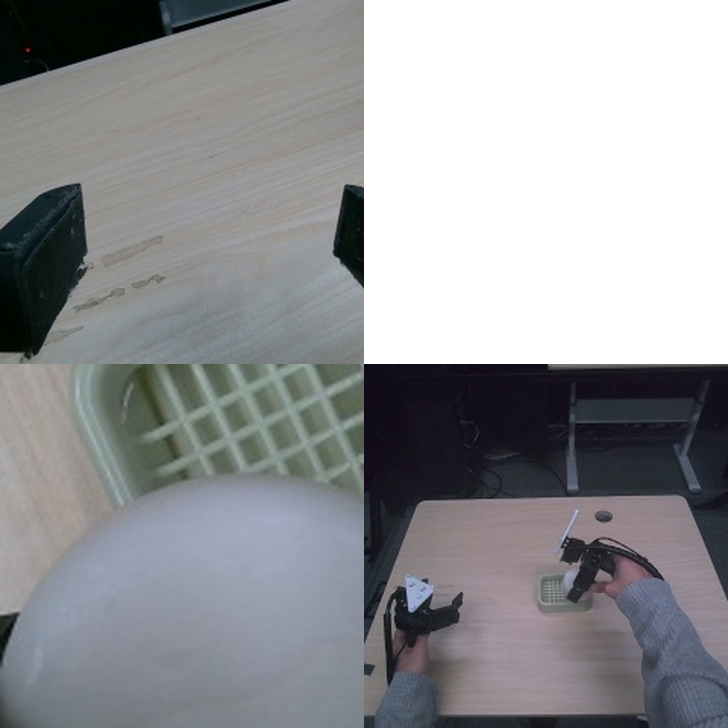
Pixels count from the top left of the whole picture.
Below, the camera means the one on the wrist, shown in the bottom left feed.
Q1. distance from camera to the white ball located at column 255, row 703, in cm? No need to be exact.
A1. Around 7 cm

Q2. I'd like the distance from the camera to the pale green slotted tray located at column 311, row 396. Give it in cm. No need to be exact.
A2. Around 17 cm

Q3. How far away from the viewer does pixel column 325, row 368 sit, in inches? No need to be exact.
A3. Around 7 in

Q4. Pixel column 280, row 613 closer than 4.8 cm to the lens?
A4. No

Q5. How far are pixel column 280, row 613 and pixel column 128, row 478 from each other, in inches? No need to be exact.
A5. Around 4 in

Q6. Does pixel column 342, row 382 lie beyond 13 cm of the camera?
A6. Yes

